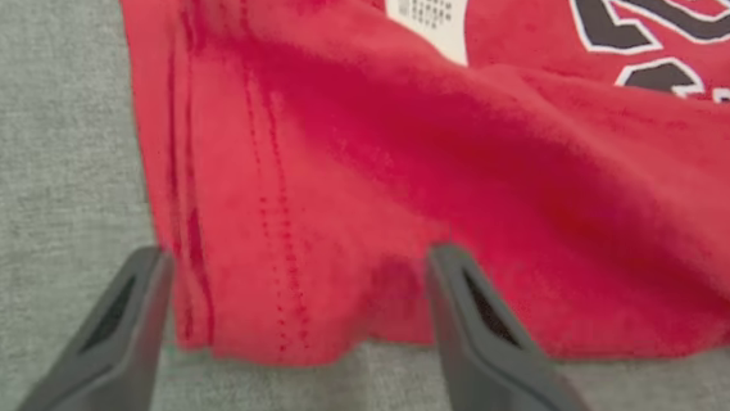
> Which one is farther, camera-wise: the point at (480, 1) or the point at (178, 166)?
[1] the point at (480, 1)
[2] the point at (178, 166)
[1]
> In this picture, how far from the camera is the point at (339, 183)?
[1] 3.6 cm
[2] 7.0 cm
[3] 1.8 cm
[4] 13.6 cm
[4]
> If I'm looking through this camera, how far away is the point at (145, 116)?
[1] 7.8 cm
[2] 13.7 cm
[2]
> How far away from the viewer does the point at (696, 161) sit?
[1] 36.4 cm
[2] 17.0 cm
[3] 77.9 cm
[2]
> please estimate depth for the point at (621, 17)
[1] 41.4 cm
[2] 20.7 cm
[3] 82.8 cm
[2]
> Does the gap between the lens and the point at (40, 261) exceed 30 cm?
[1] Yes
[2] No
[2]
